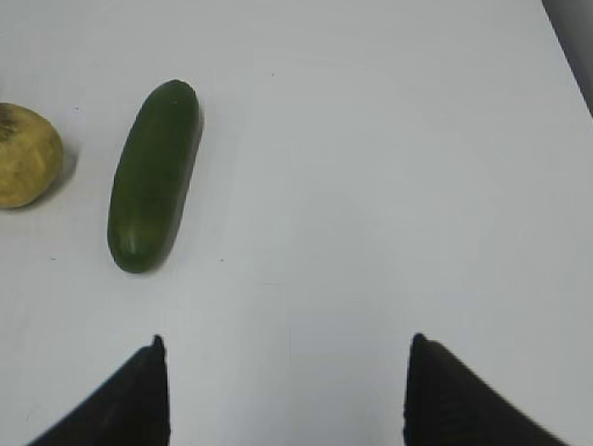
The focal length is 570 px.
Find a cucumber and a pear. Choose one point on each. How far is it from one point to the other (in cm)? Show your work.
Cucumber: pixel (154, 172), depth ≈ 40.0 cm
Pear: pixel (6, 150), depth ≈ 38.5 cm
Difference across the image ≈ 9.5 cm
Depth difference = 40.0 − 38.5 = 1.5 cm
Total distance = √(difference across the image² + depth difference²) = √(9.5² + 1.5²) = 9.6 cm
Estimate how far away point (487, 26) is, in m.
0.581
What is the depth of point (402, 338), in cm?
37.3
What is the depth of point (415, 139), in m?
0.482
